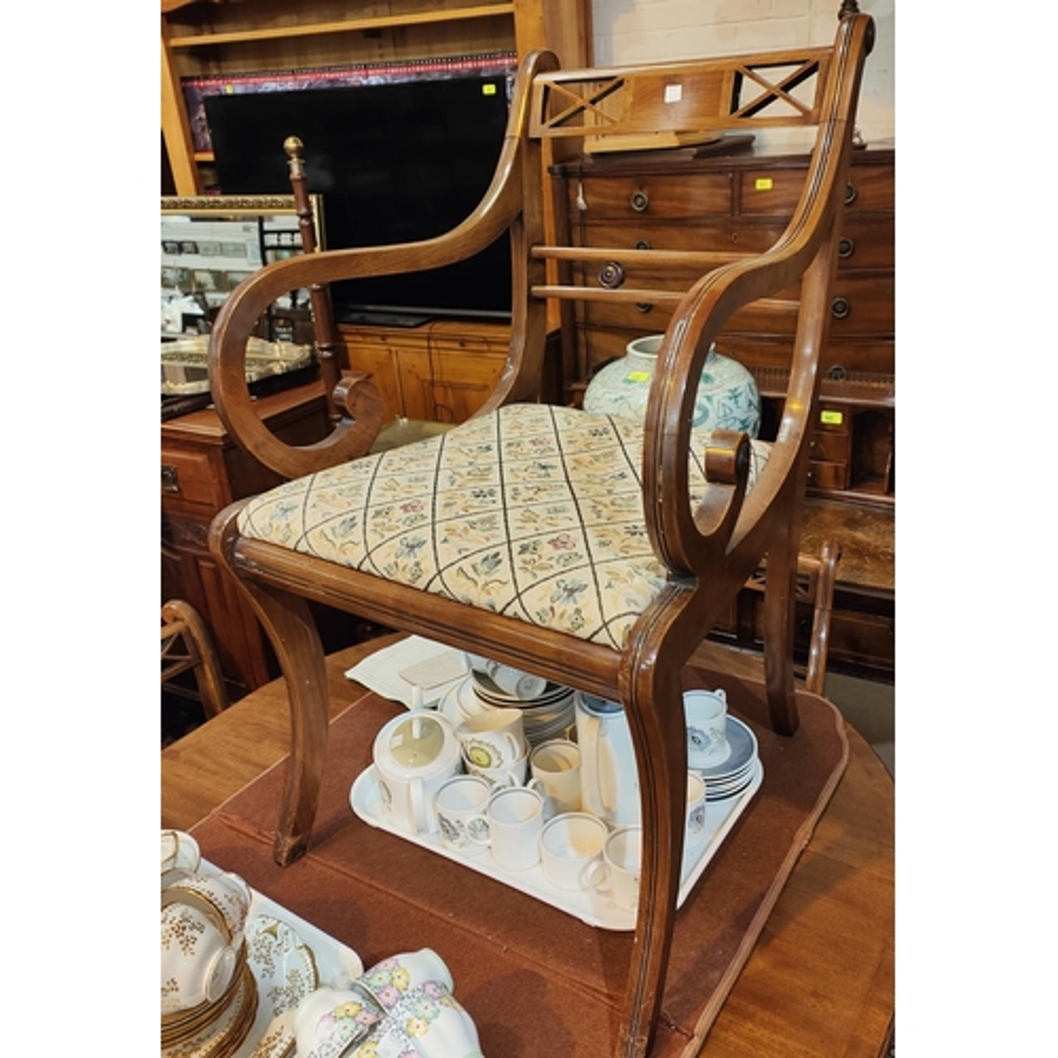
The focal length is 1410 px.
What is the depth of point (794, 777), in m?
1.569
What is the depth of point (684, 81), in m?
1.536
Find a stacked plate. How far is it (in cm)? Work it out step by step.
Pixel: (532, 709)
Edges: (447, 695), (574, 718)
Size in pixels = √((574 - 447)² + (718 - 695)²) = 129 px
Physical size ≈ 14.3 cm
Depth = focal length × physical size / size in pixels = 1410 × 14.3 / 129 = 156.3 cm
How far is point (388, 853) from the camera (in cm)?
149.7
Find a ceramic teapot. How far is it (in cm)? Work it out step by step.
Pixel: (606, 760)
Edges: (593, 695), (618, 826)
Size in pixels = √((618 - 593)² + (826 - 695)²) = 133 px
Physical size ≈ 13.6 cm
Depth = focal length × physical size / size in pixels = 1410 × 13.6 / 133 = 144.2 cm
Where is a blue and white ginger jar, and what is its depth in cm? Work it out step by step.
Pixel: (709, 403)
Edges: (593, 377), (758, 398)
Size in pixels = √((758 - 593)² + (398 - 377)²) = 166 px
Physical size ≈ 22.9 cm
Depth = focal length × physical size / size in pixels = 1410 × 22.9 / 166 = 194.5 cm
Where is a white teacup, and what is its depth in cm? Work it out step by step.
Pixel: (193, 955)
Edges: (189, 902), (197, 1006)
Size in pixels = √((197 - 189)² + (1006 - 902)²) = 104 px
Physical size ≈ 8.0 cm
Depth = focal length × physical size / size in pixels = 1410 × 8.0 / 104 = 108.5 cm
